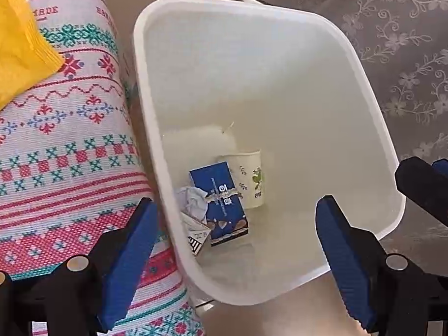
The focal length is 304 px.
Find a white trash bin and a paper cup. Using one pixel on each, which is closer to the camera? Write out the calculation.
White trash bin: pixel (371, 117), depth ~ 27.7 cm
Paper cup: pixel (250, 178), depth ~ 41.0 cm
Compare the depths: 27.7 < 41.0
Closer to the camera: white trash bin
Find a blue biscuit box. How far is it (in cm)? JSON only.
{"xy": [220, 203], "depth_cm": 38.4}
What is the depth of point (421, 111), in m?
0.415
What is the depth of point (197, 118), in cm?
42.3
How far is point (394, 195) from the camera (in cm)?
25.5
